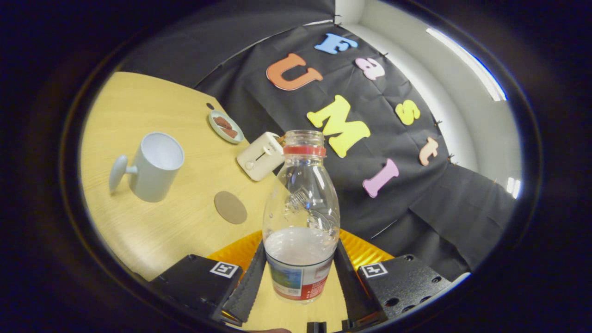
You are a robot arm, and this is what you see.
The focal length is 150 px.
> Which is closest to the camera between the spot at pixel (255, 108) and the spot at pixel (308, 248)?
The spot at pixel (308, 248).
> Does the spot at pixel (371, 186) appear closer to the camera than the bottle at (300, 222) in this picture?
No.
> What is the range offset of the spot at pixel (220, 144) behind the spot at pixel (237, 225)?
About 8.4 inches.
> Which is closer to where the photo was taken from, the spot at pixel (205, 77) or the spot at pixel (196, 215)?
The spot at pixel (196, 215).
> What is the Euclidean distance between the bottle at (300, 222) and the spot at pixel (196, 215)?
About 10.6 inches.
